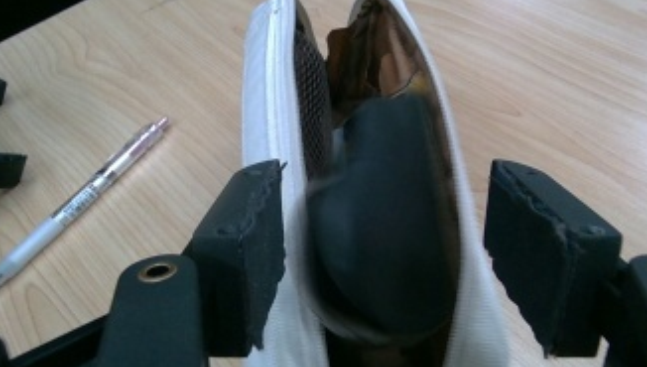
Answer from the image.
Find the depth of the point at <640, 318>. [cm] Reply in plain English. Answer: 5.8 cm.
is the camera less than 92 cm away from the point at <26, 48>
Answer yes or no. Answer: Yes.
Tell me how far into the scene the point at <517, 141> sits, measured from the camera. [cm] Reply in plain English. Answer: The depth is 26.6 cm.
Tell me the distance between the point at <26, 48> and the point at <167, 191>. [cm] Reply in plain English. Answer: approx 23.9 cm
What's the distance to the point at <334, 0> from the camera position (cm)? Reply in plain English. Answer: The point at <334, 0> sits about 38.0 cm away.
